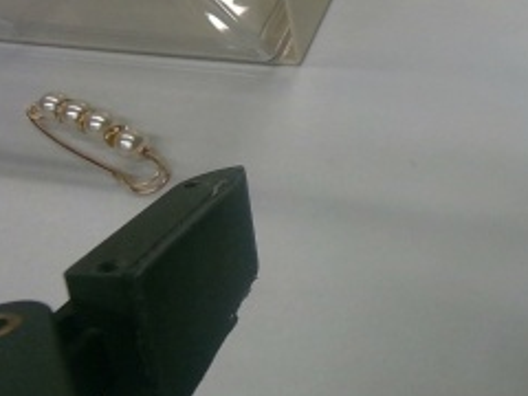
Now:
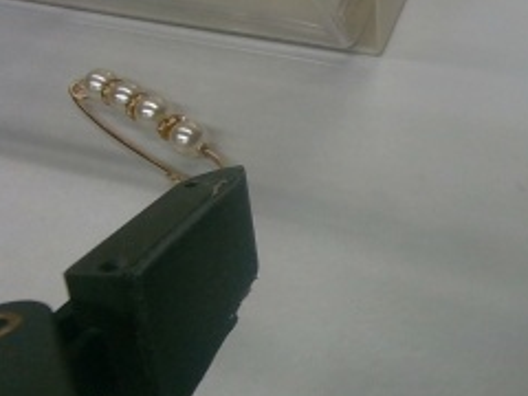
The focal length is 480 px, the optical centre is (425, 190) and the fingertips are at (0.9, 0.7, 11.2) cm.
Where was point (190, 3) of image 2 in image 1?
[131, 31]
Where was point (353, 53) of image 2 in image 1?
[275, 65]
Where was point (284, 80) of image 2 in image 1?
[216, 91]
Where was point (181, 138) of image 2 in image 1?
[125, 144]
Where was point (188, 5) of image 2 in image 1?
[130, 33]
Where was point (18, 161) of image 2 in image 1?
out of view
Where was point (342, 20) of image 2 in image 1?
[264, 38]
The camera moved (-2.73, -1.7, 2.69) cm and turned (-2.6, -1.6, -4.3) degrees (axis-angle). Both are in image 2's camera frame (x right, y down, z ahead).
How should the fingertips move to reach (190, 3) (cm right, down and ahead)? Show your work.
Same point in image 1: (131, 31)
Lens distortion: small
Corrected for the turn = (131, 31) rotated by (2.6, 1.6, 4.3) degrees = (158, -12)
Shift in x = 158 - 190 = -32 px
Pixels from centre = 158 - 425 = -267 px
Depth = (focal length · move right - pixels from centre · move ahead) / shift = (480 · (-2.73) - (-267) · 2.69) / (-32) = (-1310.4 - (-718.23)) / (-32) = -592.17 / (-32) = 18.5 cm
Right of the camera ≈ -9.2 cm
Down from the camera ≈ -7.3 cm
From the fingertips = (right, down, depth) - fingertips = (-9.2, -7.3, 18.5) - (0.9, 0.7, 11.2) = (-10.1, -8.0, 7.3) cm
Is that point where the fingertips would close? no
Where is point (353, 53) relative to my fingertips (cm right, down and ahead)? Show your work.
Same point in image 1: (275, 65)
Lens distortion: small
Corrected for the turn = (275, 65) rotated by (2.6, 1.6, 4.3) degrees = (298, 32)
Shift in x = 298 - 353 = -55 px
Pixels from centre = 298 - 425 = -127 px
Depth = (focal length · move right - pixels from centre · move ahead) / shift = (480 · (-2.73) - (-127) · 2.69) / (-55) = (-1310.4 - (-341.63)) / (-55) = -968.77 / (-55) = 17.6 cm
Right of the camera = (x - centre x) · depth / focal length = (353 - 425) · 17.6 / 480 = -2.6 cm
Down from the camera = (y - centre y) · depth / focal length = (53 - 190) · 17.6 / 480 = -5.0 cm
From the fingertips = (right, down, depth) - fingertips = (-2.6, -5.0, 17.6) - (0.9, 0.7, 11.2) = (-3.5, -5.7, 6.4) cm
Is that point where the fingertips would close? no
